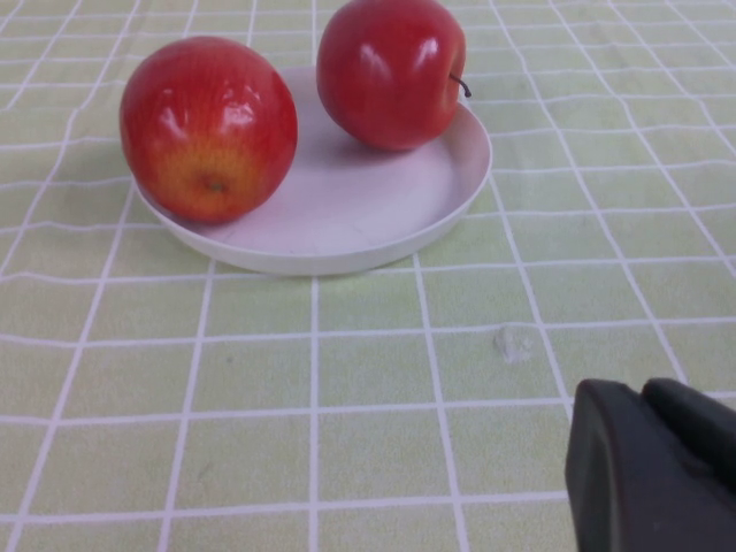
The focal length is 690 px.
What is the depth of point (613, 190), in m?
0.376
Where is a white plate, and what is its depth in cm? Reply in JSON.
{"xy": [353, 207], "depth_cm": 36.2}
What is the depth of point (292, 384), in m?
0.280
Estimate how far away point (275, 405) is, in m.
0.272
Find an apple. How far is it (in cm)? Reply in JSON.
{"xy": [208, 114], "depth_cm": 29.6}
